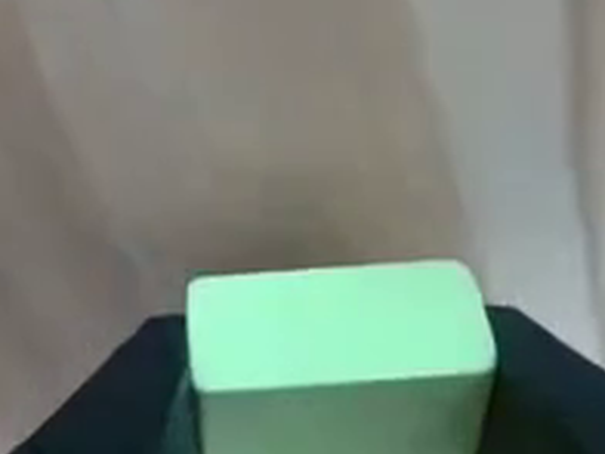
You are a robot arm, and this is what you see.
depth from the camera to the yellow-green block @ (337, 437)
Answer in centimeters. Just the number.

9.7

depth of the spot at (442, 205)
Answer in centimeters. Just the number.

12.0

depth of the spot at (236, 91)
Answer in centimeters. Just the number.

10.6

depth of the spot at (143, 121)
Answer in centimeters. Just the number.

10.7

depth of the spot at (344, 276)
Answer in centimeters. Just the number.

10.2

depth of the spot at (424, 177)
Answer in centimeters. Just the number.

11.7

